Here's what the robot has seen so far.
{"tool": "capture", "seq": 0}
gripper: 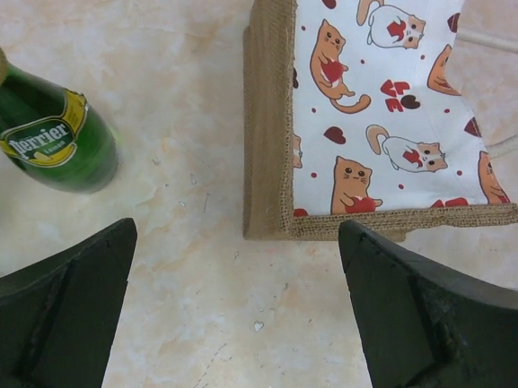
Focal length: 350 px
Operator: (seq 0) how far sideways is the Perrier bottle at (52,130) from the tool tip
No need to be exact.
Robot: 107 mm to the left
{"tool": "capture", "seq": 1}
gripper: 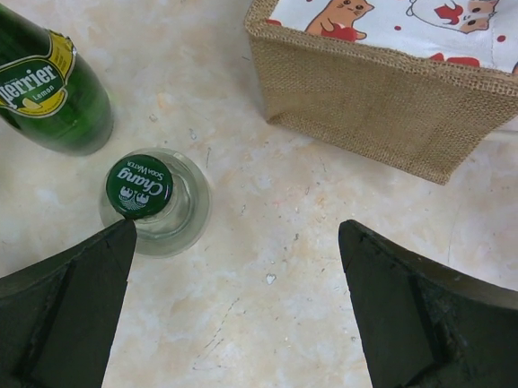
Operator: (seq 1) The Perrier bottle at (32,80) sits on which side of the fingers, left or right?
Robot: left
